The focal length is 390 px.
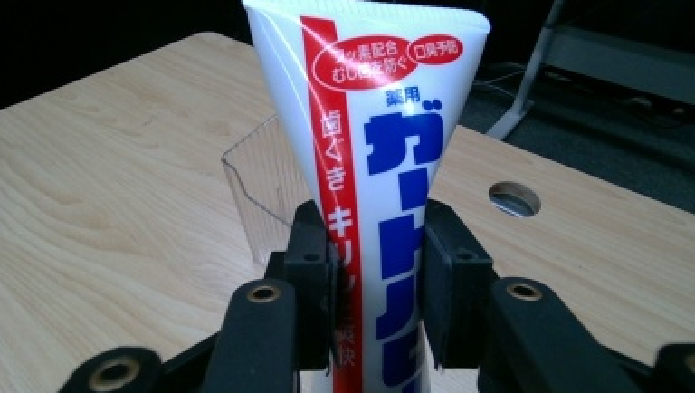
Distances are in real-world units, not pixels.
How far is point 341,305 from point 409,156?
0.037 m

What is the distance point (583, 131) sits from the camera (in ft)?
5.594

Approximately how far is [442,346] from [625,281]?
33.3cm

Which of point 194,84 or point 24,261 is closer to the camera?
point 24,261

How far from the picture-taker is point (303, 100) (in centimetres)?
8.0

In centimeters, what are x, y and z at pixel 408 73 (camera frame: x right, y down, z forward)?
(1.2, -2.5, 8.0)

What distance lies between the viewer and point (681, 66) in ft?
4.495

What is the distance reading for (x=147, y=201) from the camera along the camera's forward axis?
366 millimetres

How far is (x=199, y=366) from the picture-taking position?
6.6cm

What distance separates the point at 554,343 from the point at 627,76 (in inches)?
70.44

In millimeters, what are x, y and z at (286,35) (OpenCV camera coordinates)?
(-12, -32, 77)

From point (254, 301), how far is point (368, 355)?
0.127 feet

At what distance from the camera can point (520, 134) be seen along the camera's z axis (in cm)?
166.2

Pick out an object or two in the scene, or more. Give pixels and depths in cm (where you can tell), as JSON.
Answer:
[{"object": "white toothpaste tube", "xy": [382, 192], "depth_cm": 8.4}, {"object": "clear plastic box", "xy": [265, 189]}]

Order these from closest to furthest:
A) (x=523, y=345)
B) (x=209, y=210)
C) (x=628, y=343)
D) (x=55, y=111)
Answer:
(x=523, y=345), (x=628, y=343), (x=209, y=210), (x=55, y=111)

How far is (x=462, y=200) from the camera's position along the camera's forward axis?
390 millimetres

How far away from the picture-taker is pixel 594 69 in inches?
59.21

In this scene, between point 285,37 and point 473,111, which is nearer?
point 285,37
